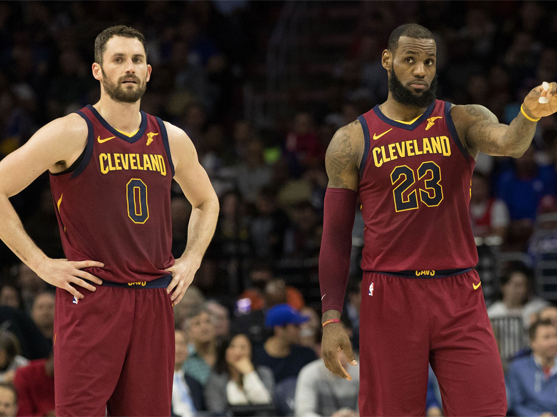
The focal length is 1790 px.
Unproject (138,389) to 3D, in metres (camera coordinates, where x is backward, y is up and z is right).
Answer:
(-9.57, -0.96, -0.75)

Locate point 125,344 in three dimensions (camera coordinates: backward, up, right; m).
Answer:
(-9.55, -0.73, -0.81)

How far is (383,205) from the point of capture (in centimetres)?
1019

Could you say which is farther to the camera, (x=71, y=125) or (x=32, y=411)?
(x=32, y=411)

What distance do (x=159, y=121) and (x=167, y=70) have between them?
20588mm

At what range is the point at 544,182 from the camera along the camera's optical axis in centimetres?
2482

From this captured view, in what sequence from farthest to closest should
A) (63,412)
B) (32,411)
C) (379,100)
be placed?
(379,100), (32,411), (63,412)

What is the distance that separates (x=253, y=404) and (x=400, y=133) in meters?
7.49

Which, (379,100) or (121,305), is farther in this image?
(379,100)

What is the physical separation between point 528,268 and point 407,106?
12136mm

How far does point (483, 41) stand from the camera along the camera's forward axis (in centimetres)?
2965

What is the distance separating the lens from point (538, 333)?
18.5 m

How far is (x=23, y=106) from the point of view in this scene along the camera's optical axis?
30.2 m

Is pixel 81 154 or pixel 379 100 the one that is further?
pixel 379 100

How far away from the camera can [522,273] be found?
70.1 feet

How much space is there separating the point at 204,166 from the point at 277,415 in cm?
989

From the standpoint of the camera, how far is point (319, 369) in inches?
700

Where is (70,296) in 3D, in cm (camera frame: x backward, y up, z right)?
(-963, -47, -112)

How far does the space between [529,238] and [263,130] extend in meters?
6.92

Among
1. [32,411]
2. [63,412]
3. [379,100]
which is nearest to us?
[63,412]

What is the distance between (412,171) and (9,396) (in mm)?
6939

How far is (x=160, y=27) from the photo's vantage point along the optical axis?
32715mm

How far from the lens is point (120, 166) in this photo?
9.76m
